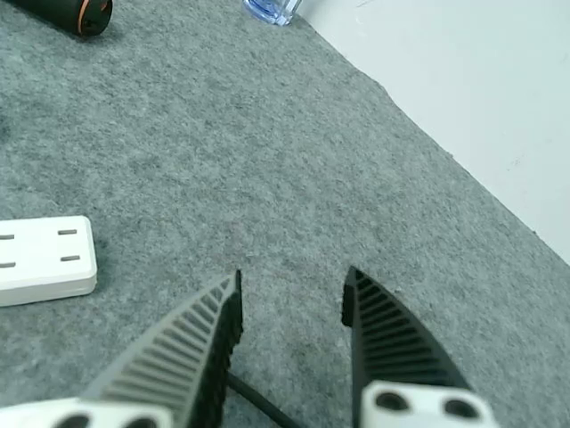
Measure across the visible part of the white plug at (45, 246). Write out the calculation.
True size ≈ 3.3 cm
Endpoints: (44, 218), (49, 298)
Size in the image = √((49 − 44)² + (298 − 218)²) = 80 px
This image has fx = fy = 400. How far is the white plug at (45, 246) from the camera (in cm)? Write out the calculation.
Distance from the camera = focal length × true size ÷ size in the image = 400 × 3.3 ÷ 80 = 16.5 cm
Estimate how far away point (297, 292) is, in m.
0.236
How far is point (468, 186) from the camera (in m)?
0.424
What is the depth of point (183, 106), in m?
0.275
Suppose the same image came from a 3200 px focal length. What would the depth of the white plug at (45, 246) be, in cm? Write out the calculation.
Distance from the camera = focal length × true size ÷ size in the image = 3200 × 3.3 ÷ 80 = 132.0 cm
